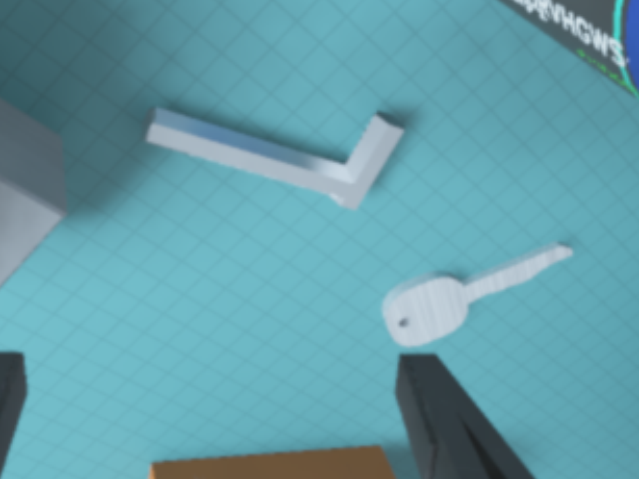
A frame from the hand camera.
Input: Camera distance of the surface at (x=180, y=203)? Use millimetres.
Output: Somewhere near 193 millimeters.
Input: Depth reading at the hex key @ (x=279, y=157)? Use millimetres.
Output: 186 millimeters from the camera.
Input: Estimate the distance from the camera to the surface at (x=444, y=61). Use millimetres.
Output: About 192 millimeters from the camera.
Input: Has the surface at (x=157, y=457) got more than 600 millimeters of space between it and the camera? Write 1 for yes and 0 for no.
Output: 0
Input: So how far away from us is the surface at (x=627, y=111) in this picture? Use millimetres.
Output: Roughly 219 millimeters from the viewpoint.
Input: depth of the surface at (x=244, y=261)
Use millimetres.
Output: The camera is 211 millimeters from the surface at (x=244, y=261).
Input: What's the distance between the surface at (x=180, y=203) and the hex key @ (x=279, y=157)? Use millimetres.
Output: Just about 28 millimeters.
